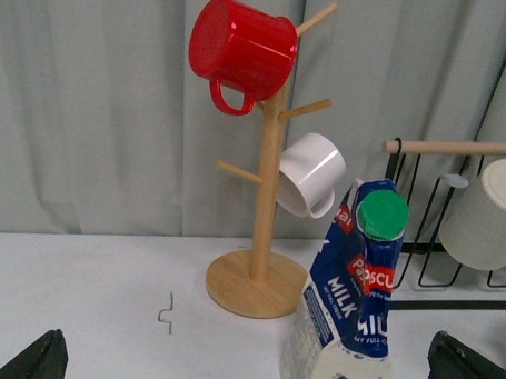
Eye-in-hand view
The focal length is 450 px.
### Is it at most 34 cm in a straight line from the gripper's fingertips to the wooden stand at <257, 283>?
No

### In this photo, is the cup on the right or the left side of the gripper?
right

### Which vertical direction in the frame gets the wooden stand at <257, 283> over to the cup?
up

